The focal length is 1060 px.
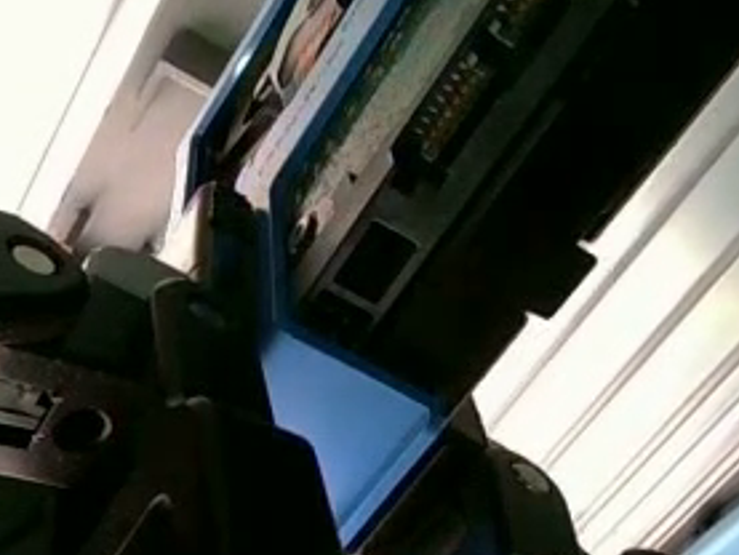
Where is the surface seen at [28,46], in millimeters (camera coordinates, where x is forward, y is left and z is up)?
(459, 150, 102)

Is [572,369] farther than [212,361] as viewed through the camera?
Yes

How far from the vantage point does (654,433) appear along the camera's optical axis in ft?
1.831

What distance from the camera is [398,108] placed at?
13.4 cm

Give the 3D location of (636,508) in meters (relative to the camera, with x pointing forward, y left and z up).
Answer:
(0.577, -0.141, -0.124)

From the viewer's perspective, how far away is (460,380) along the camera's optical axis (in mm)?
136

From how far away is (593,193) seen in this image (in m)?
0.127

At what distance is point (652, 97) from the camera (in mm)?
123

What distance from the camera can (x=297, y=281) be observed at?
0.451 ft

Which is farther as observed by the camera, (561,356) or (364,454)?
(561,356)

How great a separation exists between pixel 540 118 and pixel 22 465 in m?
0.069

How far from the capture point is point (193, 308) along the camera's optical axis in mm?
117

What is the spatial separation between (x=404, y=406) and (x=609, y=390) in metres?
0.433

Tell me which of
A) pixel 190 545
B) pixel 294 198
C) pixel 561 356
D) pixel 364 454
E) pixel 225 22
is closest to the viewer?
pixel 190 545

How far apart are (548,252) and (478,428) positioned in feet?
0.082

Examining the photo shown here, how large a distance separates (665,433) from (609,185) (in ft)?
1.502

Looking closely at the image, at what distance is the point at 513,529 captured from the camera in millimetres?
117
